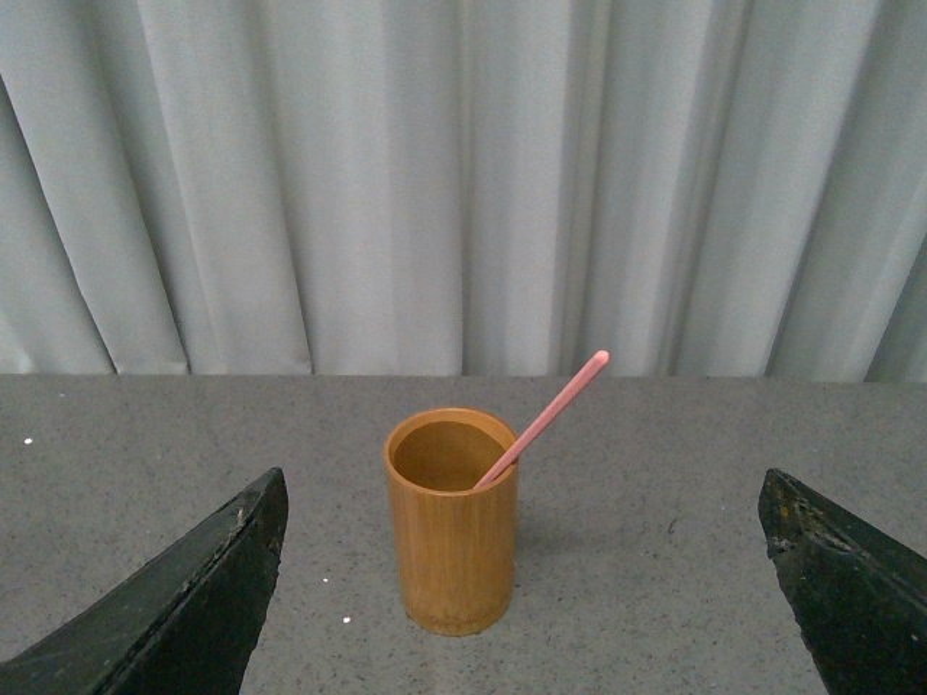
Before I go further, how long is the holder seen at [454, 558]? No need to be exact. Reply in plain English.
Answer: Roughly 15 cm.
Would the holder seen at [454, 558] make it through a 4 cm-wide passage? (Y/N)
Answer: N.
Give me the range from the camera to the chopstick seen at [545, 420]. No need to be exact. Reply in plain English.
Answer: Approximately 30 cm.
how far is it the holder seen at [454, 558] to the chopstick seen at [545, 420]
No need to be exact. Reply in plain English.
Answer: 11 cm or so.
